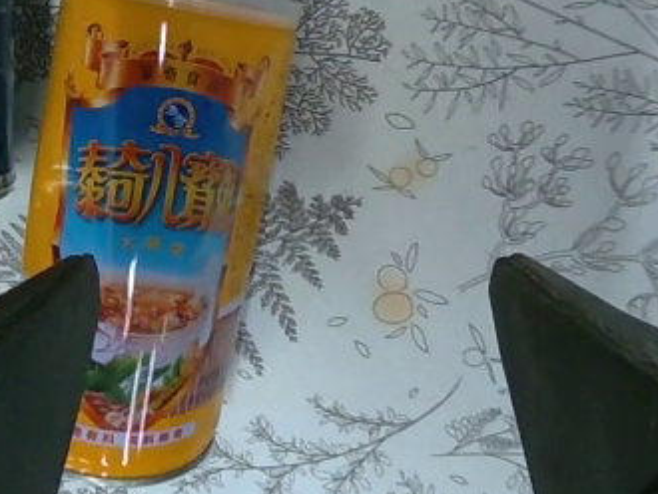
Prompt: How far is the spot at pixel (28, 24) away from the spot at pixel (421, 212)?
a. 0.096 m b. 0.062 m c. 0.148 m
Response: c.

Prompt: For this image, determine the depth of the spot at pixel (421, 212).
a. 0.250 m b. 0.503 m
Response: a.

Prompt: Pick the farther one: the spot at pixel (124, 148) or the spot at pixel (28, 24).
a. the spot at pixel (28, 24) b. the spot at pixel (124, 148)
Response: a.

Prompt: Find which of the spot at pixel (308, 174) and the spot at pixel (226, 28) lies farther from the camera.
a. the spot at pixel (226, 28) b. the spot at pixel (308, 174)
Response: b.

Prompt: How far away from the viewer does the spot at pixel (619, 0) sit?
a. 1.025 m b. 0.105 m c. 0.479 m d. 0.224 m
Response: d.

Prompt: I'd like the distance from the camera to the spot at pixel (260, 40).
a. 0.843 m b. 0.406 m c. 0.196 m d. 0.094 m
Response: c.

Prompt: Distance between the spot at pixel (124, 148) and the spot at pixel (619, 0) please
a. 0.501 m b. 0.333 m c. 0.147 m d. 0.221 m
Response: c.

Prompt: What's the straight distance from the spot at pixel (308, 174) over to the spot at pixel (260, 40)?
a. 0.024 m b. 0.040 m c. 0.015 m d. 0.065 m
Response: d.

